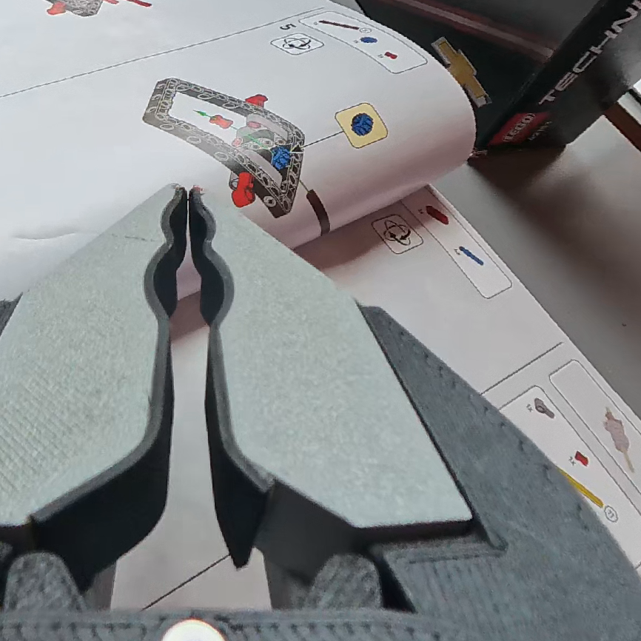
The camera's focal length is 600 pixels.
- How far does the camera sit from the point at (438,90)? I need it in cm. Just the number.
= 22.3
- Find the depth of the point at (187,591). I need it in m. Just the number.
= 0.154
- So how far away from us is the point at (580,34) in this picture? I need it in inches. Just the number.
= 9.2
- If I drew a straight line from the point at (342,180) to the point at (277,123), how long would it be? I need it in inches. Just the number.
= 1.1
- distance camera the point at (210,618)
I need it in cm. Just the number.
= 5.5
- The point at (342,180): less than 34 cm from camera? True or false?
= True.
